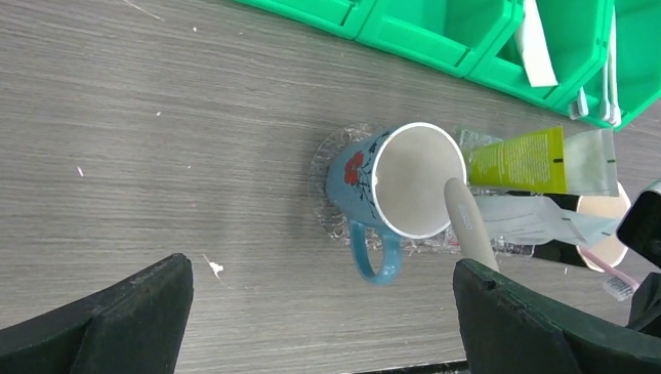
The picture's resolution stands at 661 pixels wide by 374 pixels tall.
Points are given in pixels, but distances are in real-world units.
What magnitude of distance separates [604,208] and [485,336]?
32.5 cm

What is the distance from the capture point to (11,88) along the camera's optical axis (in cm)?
29.9

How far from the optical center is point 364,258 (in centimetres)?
34.9

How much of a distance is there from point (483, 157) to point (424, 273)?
0.145m

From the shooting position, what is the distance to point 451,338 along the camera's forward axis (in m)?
0.458

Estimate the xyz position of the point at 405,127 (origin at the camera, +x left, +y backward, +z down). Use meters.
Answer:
(-0.051, -0.302, -0.040)

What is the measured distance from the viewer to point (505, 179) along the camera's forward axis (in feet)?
1.109

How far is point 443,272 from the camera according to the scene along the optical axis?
1.491 feet

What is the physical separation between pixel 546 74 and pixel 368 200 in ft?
0.882

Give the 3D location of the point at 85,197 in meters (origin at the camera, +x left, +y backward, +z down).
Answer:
(0.176, -0.316, 0.008)

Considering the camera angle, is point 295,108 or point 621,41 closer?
point 295,108

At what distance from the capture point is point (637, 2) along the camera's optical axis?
511 mm

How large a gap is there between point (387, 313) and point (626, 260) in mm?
376

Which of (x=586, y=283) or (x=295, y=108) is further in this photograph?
(x=586, y=283)

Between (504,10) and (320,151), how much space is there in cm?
19.6

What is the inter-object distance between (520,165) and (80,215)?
32.1cm

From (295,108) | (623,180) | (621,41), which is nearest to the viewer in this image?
(295,108)

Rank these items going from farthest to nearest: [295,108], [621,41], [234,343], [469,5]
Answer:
[621,41] > [469,5] > [295,108] > [234,343]

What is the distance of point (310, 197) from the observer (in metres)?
0.391

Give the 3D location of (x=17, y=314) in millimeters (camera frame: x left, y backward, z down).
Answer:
(215, -296, 87)

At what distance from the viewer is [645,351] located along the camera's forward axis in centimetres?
6.7

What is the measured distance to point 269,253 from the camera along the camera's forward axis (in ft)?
1.229
